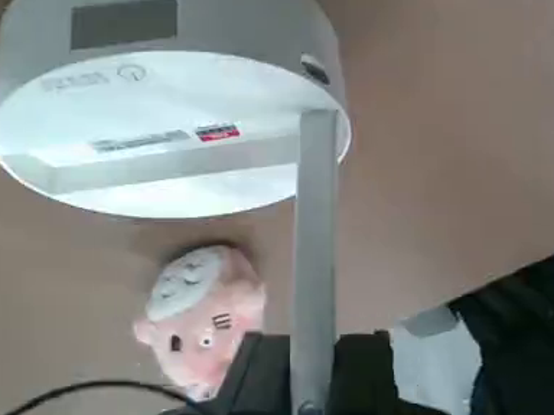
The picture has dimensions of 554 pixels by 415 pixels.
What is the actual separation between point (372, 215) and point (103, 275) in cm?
19.7

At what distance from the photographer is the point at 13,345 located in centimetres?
49.7

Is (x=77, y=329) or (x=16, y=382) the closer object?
(x=77, y=329)

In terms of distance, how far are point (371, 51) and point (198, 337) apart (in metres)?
0.209

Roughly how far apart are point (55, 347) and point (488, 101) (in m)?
0.417

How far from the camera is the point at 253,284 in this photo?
1.214ft

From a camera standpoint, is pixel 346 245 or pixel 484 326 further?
pixel 484 326

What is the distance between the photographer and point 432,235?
1.439 ft

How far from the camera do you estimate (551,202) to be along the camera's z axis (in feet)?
1.376

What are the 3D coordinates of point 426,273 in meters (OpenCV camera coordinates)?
(0.136, 0.060, 0.499)

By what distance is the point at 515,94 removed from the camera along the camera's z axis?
0.304 m

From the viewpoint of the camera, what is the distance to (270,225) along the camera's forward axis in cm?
39.0

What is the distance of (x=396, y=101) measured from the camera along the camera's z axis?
29.7cm

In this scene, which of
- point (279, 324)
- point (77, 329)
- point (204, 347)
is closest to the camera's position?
point (204, 347)

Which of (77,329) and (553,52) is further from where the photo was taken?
(77,329)

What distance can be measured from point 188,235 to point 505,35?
0.774ft

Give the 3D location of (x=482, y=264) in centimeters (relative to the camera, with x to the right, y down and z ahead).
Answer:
(19.1, 5.3, 50.2)

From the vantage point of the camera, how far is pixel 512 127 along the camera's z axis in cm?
32.9

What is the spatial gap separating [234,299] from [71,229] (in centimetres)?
10.9

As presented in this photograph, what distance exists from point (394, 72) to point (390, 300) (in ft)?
1.028

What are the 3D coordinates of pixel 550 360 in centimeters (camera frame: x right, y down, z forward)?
(38.5, 21.8, 75.0)

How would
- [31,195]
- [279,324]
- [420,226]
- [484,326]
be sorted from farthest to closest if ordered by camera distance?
[484,326] > [279,324] > [420,226] > [31,195]

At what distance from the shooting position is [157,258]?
0.408 metres
